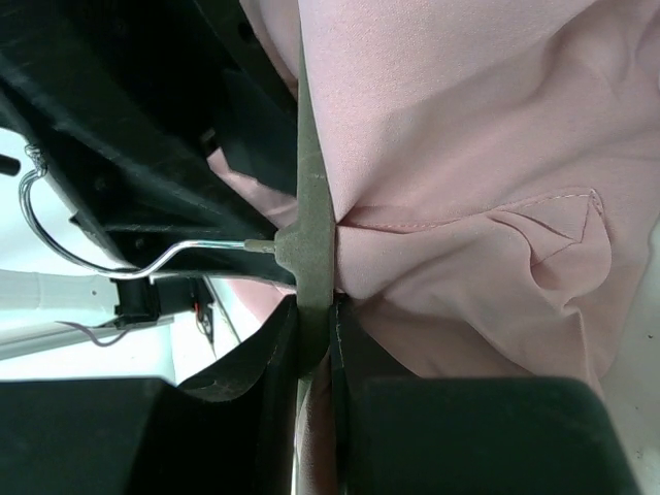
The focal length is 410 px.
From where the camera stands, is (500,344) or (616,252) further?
(500,344)

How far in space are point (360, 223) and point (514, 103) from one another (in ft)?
0.181

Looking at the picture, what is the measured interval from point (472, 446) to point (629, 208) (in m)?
0.107

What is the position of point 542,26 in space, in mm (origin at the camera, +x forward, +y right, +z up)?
(91, 48, 51)

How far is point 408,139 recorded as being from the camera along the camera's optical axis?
0.368 feet

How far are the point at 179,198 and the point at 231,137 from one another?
0.047 metres

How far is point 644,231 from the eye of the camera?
107 mm

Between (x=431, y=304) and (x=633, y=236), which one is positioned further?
(x=431, y=304)

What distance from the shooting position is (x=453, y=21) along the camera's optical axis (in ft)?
0.303

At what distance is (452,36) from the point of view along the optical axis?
0.095 metres

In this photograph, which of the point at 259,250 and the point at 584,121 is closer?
the point at 584,121

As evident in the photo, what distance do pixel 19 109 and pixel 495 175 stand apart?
137 millimetres

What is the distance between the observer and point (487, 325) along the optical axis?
0.437ft

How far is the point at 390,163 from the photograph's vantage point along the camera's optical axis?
0.383 ft

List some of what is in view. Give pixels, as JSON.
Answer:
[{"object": "metal hook", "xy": [62, 253]}, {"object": "hanger bar", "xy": [316, 207]}]

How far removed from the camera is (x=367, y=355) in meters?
0.088

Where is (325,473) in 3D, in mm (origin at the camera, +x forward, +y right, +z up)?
(111, -2, -61)

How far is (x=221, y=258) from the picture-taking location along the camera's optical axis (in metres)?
0.156
